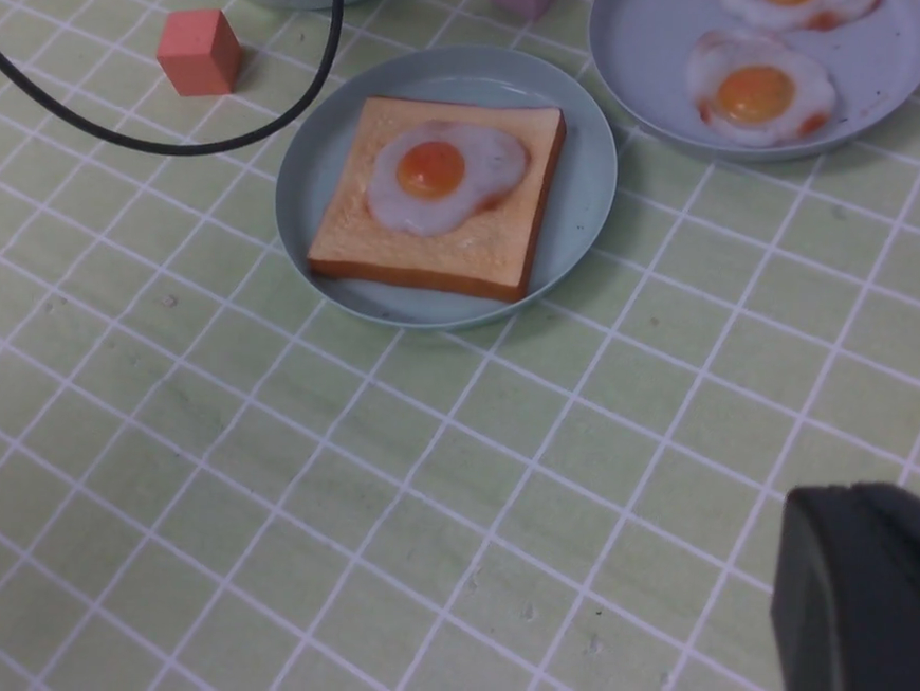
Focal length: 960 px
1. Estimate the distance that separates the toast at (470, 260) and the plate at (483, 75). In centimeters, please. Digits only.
13.7
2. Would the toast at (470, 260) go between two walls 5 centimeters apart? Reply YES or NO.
NO
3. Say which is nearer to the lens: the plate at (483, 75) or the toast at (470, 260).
toast
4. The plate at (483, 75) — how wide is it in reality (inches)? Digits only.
7.3
